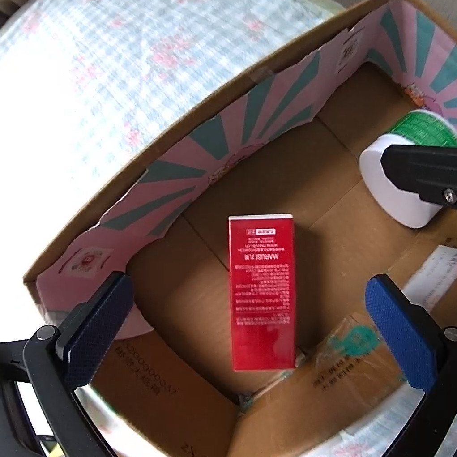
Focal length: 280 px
How much is the width of the red carton at (x=262, y=292)? Use a full sentence.
A gripper closing on the red carton at (x=262, y=292) needs an opening of about 0.041 metres.
Tell me the distance from the viewpoint to the red carton at (x=262, y=292). Use a full sentence.
The red carton at (x=262, y=292) is at a depth of 0.161 metres.
